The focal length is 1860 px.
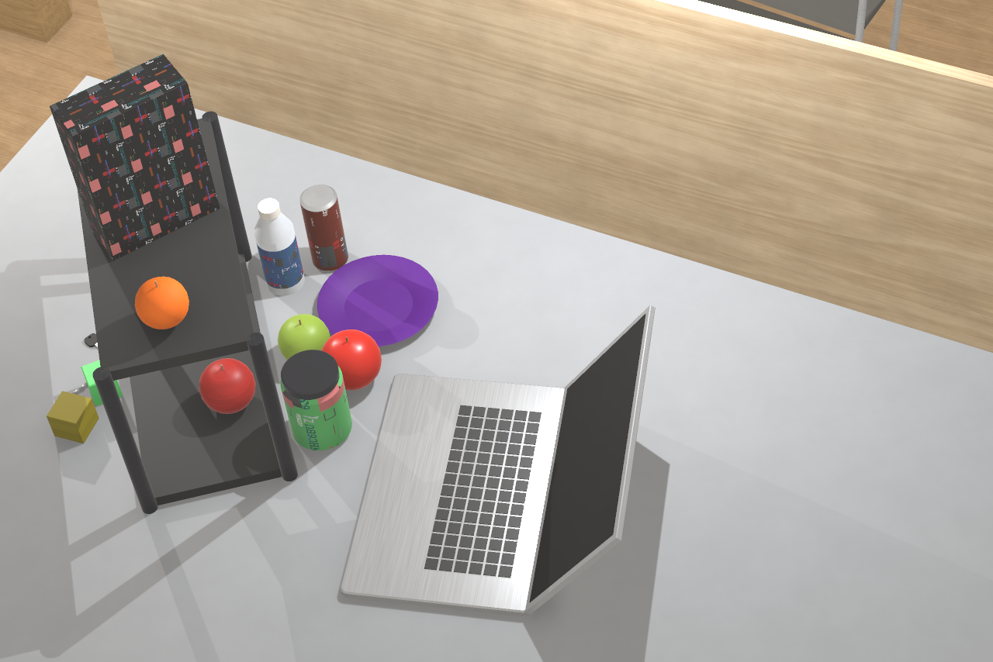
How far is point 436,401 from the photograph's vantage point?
2.532m

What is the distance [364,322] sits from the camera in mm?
2642

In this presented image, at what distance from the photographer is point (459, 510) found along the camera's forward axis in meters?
2.413

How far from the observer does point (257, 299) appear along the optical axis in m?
2.689

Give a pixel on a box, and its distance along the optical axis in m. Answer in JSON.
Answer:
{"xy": [136, 156], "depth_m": 2.277}

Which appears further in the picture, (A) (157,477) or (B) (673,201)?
(B) (673,201)

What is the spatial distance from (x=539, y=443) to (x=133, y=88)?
701 millimetres

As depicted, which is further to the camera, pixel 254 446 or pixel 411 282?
pixel 411 282

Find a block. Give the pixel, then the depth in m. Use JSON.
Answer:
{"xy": [72, 417], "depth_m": 2.512}

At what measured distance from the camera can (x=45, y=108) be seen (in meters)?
4.318

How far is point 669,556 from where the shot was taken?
92.93 inches

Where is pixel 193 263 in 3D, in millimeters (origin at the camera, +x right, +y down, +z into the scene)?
(-383, -86, 2356)

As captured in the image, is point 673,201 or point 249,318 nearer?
point 249,318

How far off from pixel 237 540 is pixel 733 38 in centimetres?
92.3

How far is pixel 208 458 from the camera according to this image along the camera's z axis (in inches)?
97.92

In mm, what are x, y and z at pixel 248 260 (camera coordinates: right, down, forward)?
(-364, -104, 2738)

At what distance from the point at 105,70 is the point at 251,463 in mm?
2156

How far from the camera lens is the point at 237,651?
91.06 inches

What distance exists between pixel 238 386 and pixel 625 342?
52.2cm
